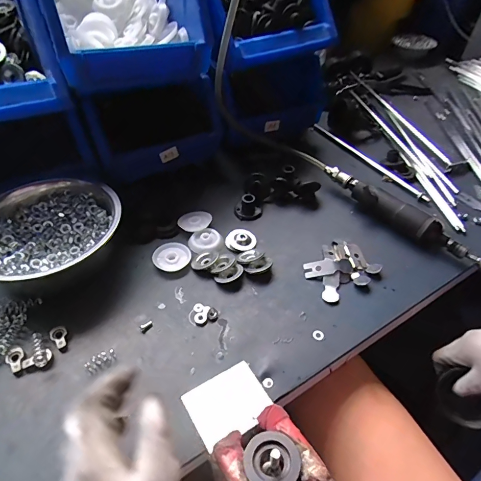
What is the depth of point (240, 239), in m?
0.520
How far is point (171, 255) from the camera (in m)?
0.496
